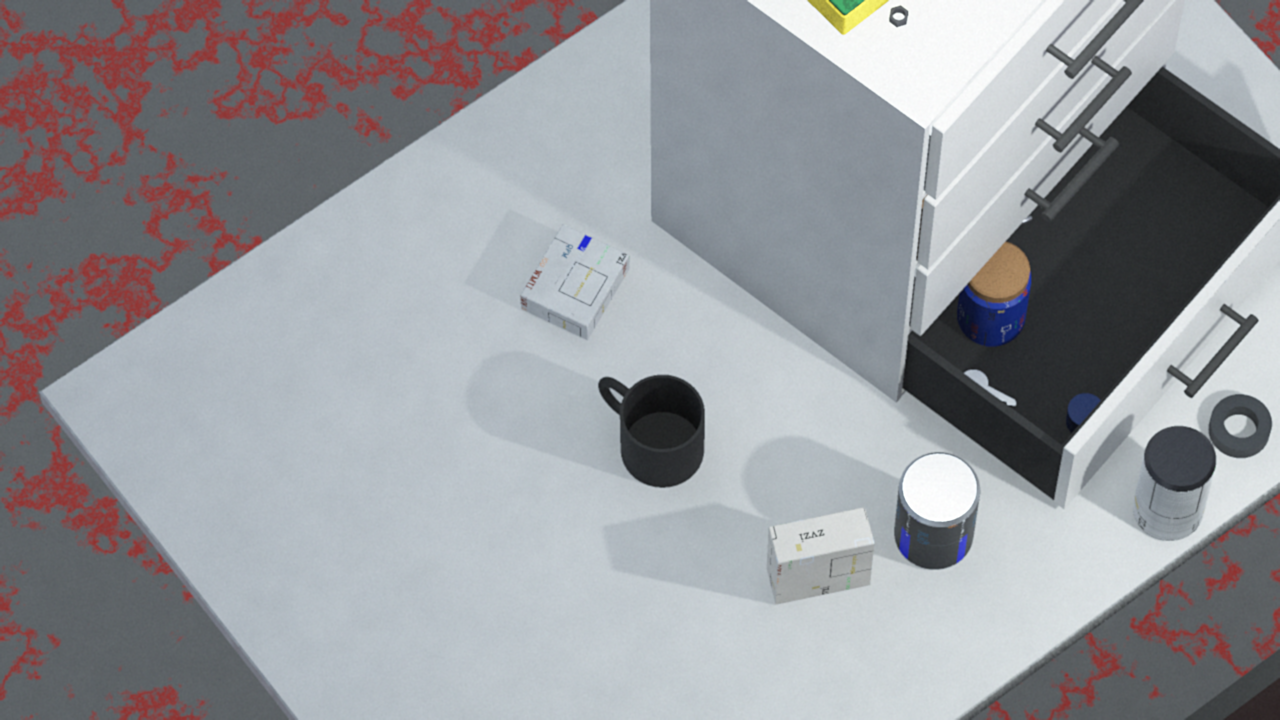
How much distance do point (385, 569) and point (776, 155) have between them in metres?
0.546

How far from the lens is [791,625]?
14.401 feet

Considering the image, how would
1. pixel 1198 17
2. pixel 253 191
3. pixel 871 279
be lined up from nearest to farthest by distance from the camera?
pixel 871 279, pixel 1198 17, pixel 253 191

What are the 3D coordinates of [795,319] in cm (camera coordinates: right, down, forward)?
(14.7, -3.8, 450.2)

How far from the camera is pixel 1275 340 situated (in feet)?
14.798

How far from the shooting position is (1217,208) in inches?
179.48

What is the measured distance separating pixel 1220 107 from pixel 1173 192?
0.371ft

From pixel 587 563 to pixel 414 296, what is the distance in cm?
32.1

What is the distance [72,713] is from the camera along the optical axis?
5.356 meters

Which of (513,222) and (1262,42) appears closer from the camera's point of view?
(513,222)

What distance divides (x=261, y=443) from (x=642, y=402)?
36.0 cm

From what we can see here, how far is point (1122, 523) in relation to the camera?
14.538 ft

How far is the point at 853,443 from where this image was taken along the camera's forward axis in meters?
4.467

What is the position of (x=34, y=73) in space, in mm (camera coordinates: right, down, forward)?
(-724, -342, 5704)

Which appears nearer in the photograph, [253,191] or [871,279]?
[871,279]

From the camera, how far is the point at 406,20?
5.732 m

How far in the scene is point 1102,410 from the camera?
4.333 m
